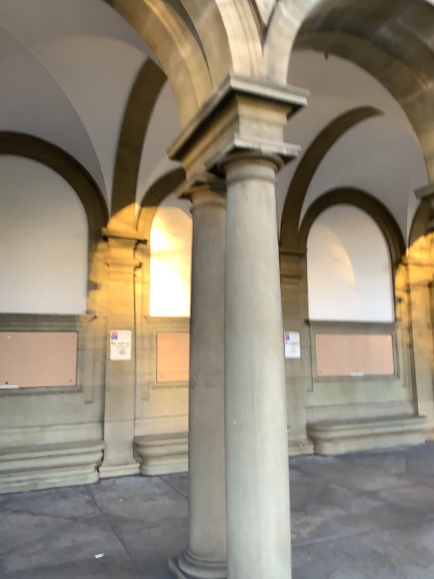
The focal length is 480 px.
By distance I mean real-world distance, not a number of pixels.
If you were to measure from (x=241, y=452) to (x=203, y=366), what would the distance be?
82 cm

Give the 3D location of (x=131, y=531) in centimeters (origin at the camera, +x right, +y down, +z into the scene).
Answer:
(-79, 229, 442)

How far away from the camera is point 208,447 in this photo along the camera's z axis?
141 inches

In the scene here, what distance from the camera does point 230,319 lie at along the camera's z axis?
10.4 ft

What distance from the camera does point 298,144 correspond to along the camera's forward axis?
3416 mm

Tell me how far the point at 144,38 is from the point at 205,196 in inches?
62.4

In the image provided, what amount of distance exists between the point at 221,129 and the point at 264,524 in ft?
8.61

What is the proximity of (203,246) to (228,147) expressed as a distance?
863 millimetres

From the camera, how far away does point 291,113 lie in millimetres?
3375

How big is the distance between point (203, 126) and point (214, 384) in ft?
6.47

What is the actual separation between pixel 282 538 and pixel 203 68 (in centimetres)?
343

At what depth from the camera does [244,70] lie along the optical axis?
3352mm

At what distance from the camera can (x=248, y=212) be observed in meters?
3.21

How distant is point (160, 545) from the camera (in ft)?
13.7

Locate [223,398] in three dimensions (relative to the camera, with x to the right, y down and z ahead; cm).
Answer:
(5, 80, 334)

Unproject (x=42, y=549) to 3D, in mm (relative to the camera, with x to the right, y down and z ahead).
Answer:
(-1479, 2274, 4082)

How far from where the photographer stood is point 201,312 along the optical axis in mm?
3744

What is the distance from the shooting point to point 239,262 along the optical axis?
125 inches
